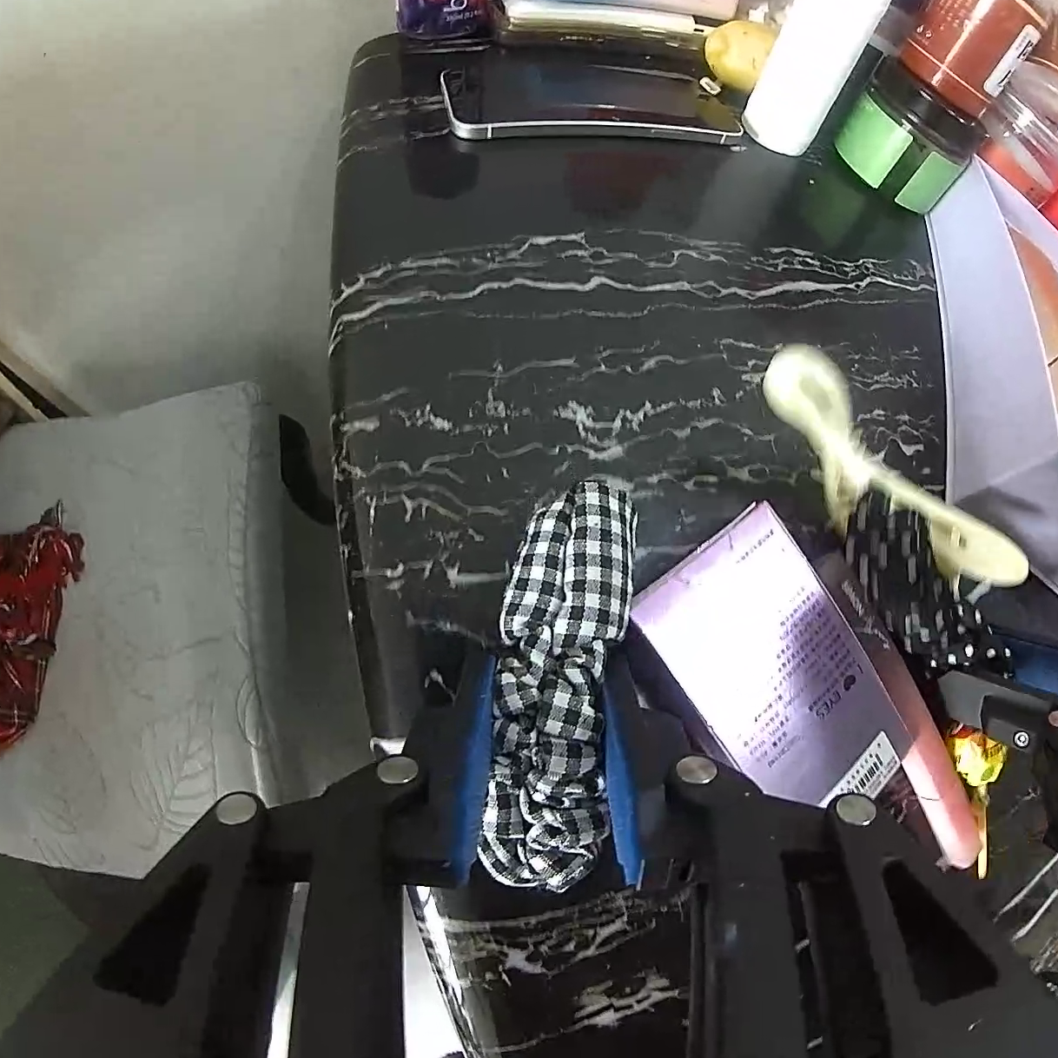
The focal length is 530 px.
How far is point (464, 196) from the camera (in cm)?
17.2
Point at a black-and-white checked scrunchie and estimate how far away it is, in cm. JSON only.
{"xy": [565, 610], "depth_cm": 11.3}
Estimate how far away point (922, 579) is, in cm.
11.6
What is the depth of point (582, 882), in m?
0.116
